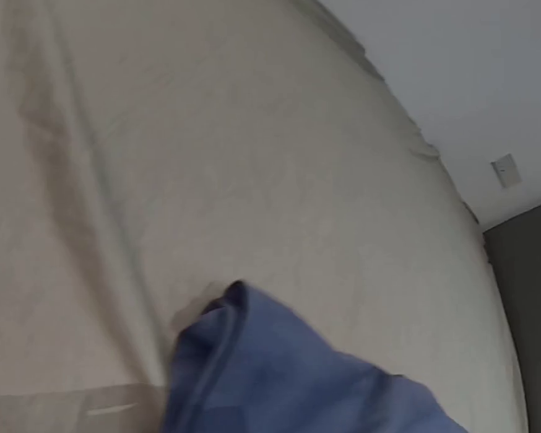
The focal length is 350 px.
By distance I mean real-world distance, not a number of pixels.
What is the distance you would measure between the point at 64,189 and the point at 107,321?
6.4cm

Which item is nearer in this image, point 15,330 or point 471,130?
point 15,330

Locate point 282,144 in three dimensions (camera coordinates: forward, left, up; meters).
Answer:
(0.330, -0.011, 0.068)

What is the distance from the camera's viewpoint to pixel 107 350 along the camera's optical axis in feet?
0.399

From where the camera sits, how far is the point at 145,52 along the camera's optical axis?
24.7cm

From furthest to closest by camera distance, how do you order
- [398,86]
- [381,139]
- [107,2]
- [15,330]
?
1. [398,86]
2. [381,139]
3. [107,2]
4. [15,330]

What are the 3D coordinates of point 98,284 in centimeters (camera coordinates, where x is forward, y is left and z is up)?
(13.4, 7.2, -2.6)

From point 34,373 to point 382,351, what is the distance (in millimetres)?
276

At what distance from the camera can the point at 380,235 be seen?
0.412 metres

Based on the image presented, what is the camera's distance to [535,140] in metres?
1.249

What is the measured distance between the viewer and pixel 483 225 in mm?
1595

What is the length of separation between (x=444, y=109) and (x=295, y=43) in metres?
0.955

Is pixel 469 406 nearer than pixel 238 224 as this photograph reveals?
No

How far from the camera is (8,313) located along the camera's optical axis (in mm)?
102

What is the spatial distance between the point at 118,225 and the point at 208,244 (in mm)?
55

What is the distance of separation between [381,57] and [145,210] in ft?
4.160

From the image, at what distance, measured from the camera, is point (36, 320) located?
108mm

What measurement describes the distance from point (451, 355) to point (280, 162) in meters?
0.376

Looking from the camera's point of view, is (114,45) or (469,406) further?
(469,406)

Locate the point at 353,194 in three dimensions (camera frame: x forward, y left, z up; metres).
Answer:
(0.404, -0.095, 0.027)

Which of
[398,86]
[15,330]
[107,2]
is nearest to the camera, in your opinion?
[15,330]

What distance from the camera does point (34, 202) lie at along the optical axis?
0.426 feet

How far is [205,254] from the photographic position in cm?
19.0
